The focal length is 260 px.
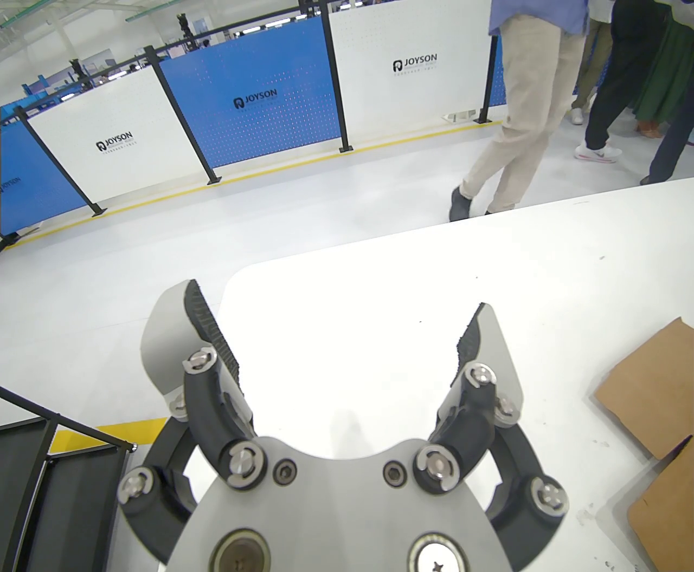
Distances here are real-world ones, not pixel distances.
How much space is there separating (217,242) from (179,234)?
466 mm

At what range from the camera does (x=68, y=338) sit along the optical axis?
1578mm

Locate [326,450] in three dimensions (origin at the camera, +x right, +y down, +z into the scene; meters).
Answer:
(-0.011, 0.153, 0.247)

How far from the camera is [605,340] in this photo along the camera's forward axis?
0.264 meters

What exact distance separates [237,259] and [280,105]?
1526 mm

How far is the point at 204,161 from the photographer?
2.413 metres

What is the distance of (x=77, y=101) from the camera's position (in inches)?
76.51

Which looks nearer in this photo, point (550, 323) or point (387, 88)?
point (550, 323)

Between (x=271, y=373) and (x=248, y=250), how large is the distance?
61.09 inches

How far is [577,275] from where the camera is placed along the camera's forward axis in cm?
32.8

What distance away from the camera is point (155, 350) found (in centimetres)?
8.6

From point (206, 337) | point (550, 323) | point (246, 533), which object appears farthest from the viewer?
point (550, 323)

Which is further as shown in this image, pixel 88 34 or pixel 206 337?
pixel 88 34

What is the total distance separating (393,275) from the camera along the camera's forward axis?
1.269ft

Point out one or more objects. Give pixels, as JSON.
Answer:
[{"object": "carton", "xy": [646, 390]}]

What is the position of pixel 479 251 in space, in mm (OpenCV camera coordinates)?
(214, -63, 389)

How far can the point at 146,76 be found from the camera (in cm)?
193.1

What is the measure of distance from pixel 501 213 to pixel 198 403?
0.518 meters
